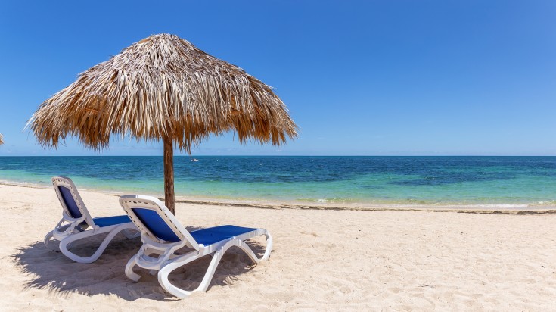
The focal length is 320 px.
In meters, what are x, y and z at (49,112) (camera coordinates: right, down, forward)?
(-2.36, -0.45, 3.26)

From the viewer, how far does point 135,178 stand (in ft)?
71.9

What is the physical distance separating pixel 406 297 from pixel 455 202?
986cm

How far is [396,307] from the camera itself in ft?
8.04

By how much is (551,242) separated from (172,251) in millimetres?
5288

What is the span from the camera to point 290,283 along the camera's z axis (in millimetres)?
2953

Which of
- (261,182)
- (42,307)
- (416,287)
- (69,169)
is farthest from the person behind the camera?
(69,169)

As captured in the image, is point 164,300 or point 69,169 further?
point 69,169

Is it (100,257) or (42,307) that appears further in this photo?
(100,257)

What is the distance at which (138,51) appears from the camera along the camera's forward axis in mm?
3562

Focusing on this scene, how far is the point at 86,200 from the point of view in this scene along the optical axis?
9.46 m

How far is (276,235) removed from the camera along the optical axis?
4859mm

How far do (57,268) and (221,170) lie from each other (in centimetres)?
2961

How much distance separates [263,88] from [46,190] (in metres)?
12.6

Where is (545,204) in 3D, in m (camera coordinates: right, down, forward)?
(8.78, 1.60, 10.40)

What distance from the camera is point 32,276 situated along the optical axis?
9.89ft

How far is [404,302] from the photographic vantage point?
8.29ft

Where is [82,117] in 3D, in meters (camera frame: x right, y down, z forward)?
(-2.41, -0.47, 3.91)

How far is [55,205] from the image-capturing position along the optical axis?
761cm

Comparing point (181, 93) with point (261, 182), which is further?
point (261, 182)

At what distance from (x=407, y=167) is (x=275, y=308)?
4014cm

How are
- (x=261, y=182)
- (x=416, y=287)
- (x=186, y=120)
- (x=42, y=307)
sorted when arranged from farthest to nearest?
(x=261, y=182), (x=186, y=120), (x=416, y=287), (x=42, y=307)

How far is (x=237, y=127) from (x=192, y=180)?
16.1 metres
